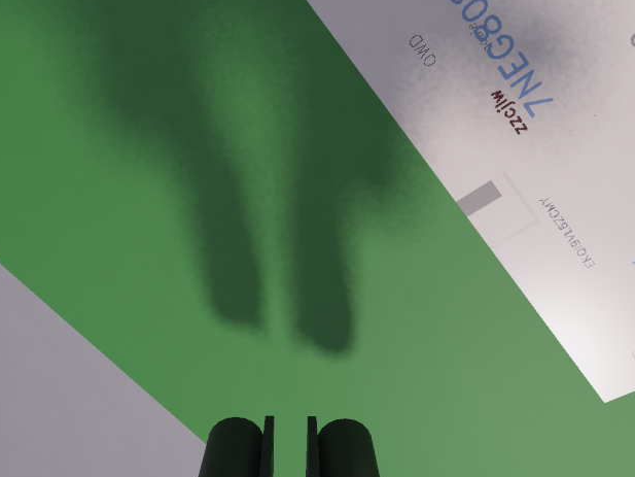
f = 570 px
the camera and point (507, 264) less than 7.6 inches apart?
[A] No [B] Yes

[B]

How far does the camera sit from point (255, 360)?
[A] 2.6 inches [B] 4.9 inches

[B]

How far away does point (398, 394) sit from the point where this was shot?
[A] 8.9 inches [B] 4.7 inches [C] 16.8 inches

[B]

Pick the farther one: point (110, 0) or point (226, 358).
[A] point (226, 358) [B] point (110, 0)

[A]

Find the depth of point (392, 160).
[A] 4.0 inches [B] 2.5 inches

[A]

